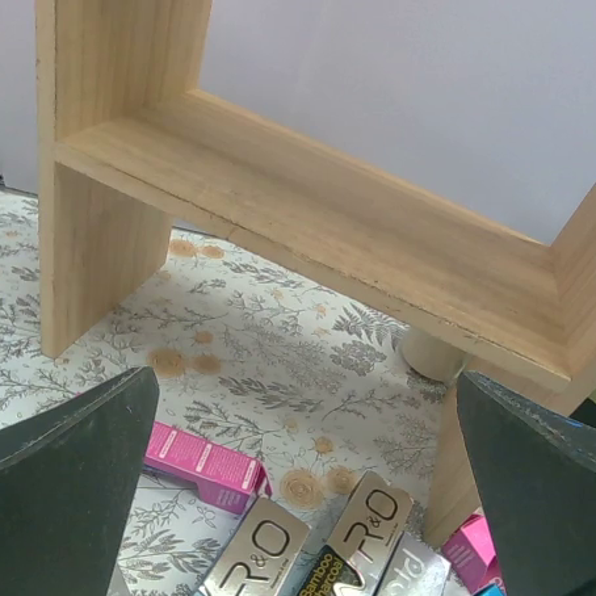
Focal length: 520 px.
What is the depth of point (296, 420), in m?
0.51
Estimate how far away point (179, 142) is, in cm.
39.5
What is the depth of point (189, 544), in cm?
38.5
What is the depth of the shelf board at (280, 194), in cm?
38.5
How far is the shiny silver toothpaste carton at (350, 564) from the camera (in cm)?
36.6
